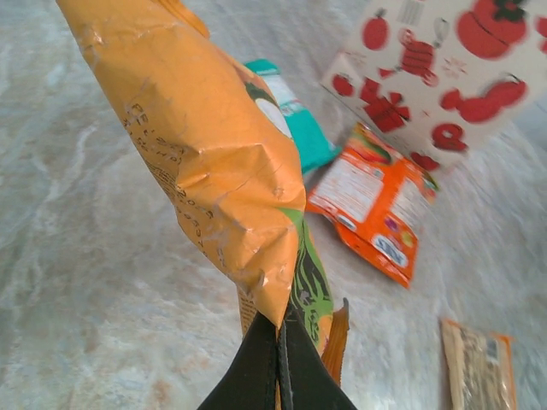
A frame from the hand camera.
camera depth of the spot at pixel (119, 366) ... 23.3 centimeters
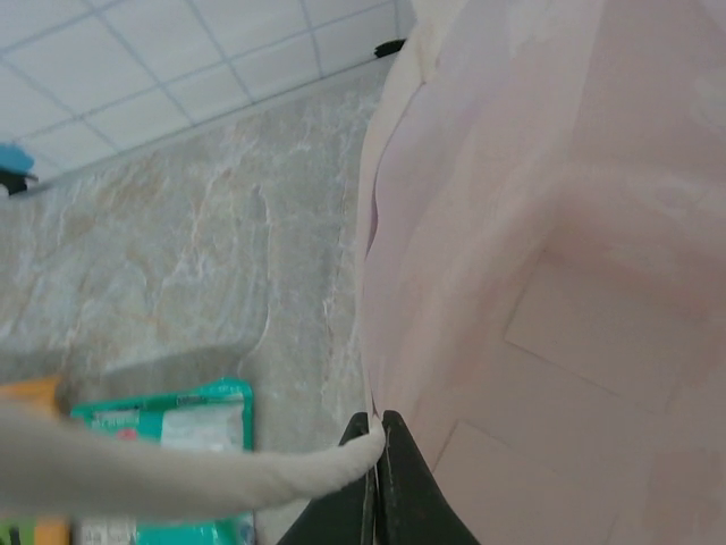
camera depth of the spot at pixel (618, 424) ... 28.4 centimeters
